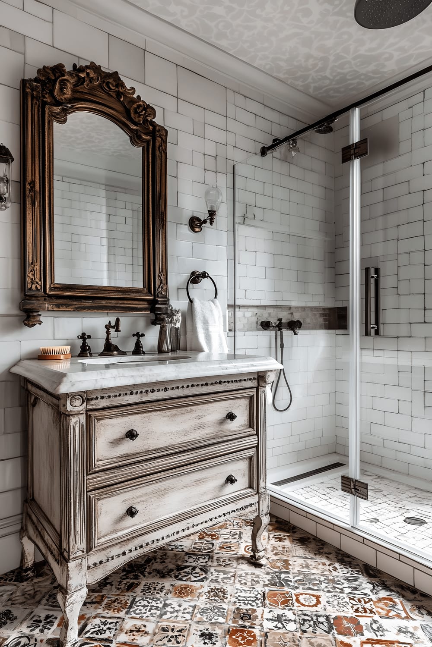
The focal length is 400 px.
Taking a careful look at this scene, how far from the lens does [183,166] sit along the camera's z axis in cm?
228

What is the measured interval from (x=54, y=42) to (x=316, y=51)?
1.45m

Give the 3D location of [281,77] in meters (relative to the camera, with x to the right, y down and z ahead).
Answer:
(0.42, -1.60, 2.57)

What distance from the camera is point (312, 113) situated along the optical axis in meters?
2.95

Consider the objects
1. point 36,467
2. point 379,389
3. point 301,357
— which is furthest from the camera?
point 301,357

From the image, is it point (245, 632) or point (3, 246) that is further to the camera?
point (3, 246)

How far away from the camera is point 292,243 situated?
226 centimetres

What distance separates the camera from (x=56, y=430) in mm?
1312

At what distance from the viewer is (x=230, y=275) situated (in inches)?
98.4

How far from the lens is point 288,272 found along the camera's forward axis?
2.26 meters

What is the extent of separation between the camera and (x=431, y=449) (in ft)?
5.49

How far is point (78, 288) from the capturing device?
1.83 metres

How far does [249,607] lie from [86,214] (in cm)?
177

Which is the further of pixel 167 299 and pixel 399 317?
pixel 167 299

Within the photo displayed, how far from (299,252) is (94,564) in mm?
1733

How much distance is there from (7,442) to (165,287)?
103 centimetres

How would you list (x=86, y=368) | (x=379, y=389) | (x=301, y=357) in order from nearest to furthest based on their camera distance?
(x=86, y=368)
(x=379, y=389)
(x=301, y=357)

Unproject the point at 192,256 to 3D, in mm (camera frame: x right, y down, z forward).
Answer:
(-135, -392, 2318)

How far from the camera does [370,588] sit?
1562 millimetres

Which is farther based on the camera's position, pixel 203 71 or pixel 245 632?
pixel 203 71

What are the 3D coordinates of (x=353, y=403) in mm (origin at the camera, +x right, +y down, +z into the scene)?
(667, 389, 1928)

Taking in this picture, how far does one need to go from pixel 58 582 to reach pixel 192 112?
7.70 ft

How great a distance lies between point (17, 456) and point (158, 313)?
3.02 feet
